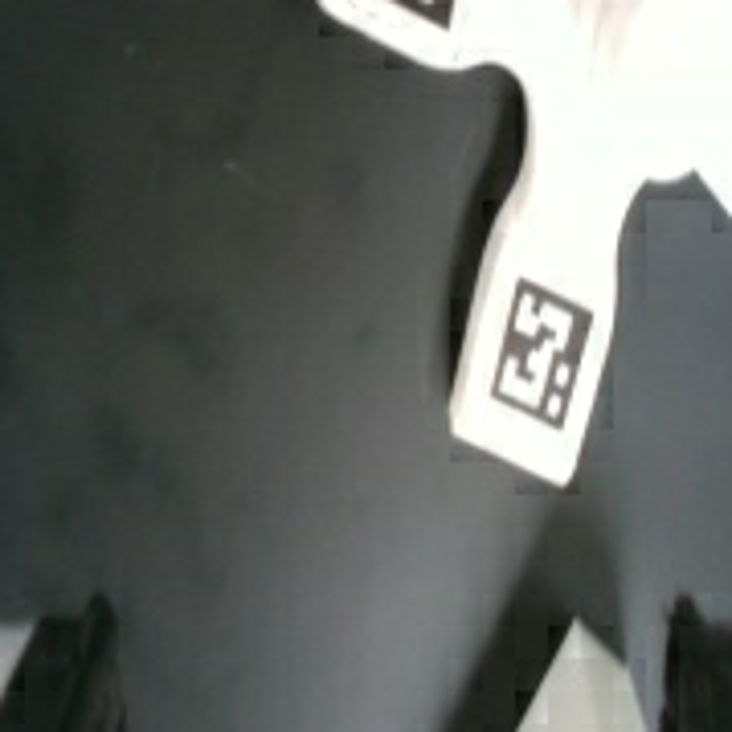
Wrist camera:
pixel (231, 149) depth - 6.3 in.
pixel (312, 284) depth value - 6.7 in.
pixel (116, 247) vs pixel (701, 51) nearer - Pixel (701, 51).
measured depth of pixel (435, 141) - 6.3 in.
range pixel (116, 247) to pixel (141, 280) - 0.3 in.
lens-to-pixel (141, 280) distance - 6.6 in.
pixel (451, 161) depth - 6.4 in.
